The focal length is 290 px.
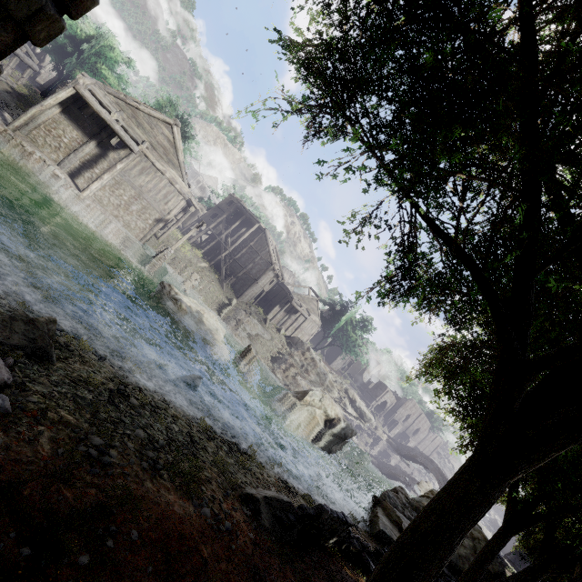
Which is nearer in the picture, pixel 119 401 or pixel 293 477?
pixel 119 401

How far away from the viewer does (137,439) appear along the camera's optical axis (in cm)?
567

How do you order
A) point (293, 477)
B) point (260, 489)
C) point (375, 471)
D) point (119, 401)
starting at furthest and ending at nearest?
point (375, 471) > point (293, 477) > point (260, 489) > point (119, 401)

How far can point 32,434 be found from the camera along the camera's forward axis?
392cm

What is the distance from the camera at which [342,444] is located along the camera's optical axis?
85.4 feet

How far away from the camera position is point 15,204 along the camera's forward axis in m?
13.8

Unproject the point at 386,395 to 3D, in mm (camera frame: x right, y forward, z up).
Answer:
(20791, 63062, -22565)

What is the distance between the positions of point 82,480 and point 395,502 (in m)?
18.3

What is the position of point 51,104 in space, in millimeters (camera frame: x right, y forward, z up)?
(-14513, 17625, 11319)

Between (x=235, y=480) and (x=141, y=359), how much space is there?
5.64 m

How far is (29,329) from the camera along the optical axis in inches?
233

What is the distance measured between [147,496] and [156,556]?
1040 mm

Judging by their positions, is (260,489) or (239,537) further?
(260,489)

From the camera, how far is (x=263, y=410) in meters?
19.5

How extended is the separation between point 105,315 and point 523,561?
58.0m

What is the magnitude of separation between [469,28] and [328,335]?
175 feet

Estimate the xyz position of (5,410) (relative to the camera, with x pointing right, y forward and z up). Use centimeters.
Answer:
(-384, 392, -161)

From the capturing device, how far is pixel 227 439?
972cm

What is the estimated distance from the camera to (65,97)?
1784 centimetres

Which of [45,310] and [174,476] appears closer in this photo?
[174,476]

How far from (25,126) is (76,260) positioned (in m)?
12.2

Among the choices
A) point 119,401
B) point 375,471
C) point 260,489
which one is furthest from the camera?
point 375,471

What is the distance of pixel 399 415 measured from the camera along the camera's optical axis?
7038 cm
